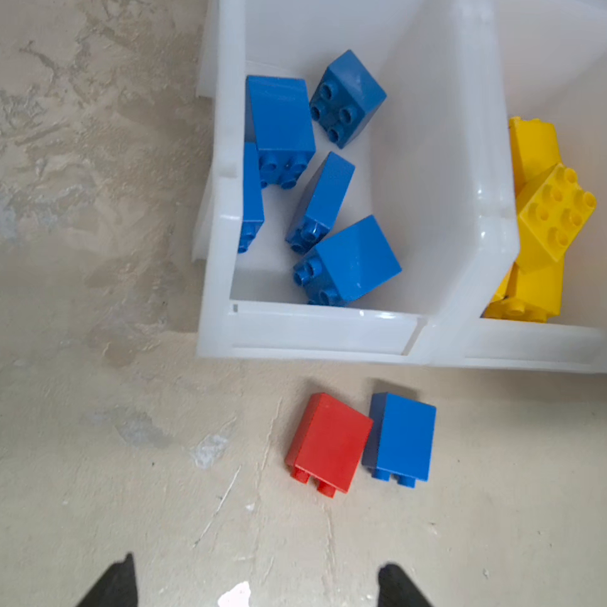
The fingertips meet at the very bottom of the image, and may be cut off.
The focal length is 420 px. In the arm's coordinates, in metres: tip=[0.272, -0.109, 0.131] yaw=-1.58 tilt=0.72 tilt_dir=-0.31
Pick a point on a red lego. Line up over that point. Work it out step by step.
Red lego: at (331, 435)
Going straight down, the gripper lands at: (192, 516)
Gap right in the image ≈ 0.067 m
Gap up in the image ≈ 0.037 m
Image right, in the arm's axes = (cos(yaw), sin(yaw)) = (cos(-1.58), sin(-1.58)) = (-0.009, -1.000)
Image up, in the arm's axes = (-sin(yaw), cos(yaw)) = (1.000, -0.009)
Move = gap right × image right + gap up × image up = 0.067 × (-0.009, -1.000) + 0.037 × (1.000, -0.009) = (0.036, -0.067) m
Goal = tip + move = (0.272, -0.109) + (0.036, -0.067) = (0.308, -0.176) m
Distance to move = √(0.036² + (-0.067)²) = 0.076 m
Lined up to begin with (within 0.02 m)? 0.076 ≥ 0.02, so no
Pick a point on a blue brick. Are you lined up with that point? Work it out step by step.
Blue brick: at (348, 98)
Going straight down, the gripper lands at: (192, 516)
Gap right in the image ≈ 0.073 m
Gap up in the image ≈ 0.205 m
Image right, in the arm's axes = (cos(yaw), sin(yaw)) = (cos(-1.58), sin(-1.58)) = (-0.009, -1.000)
Image up, in the arm's axes = (-sin(yaw), cos(yaw)) = (1.000, -0.009)
Move = gap right × image right + gap up × image up = 0.073 × (-0.009, -1.000) + 0.205 × (1.000, -0.009) = (0.204, -0.075) m
Goal = tip + move = (0.272, -0.109) + (0.204, -0.075) = (0.476, -0.184) m
Distance to move = √(0.204² + (-0.075)²) = 0.217 m
Lined up (within 0.02 m)? 0.217 ≥ 0.02, so no
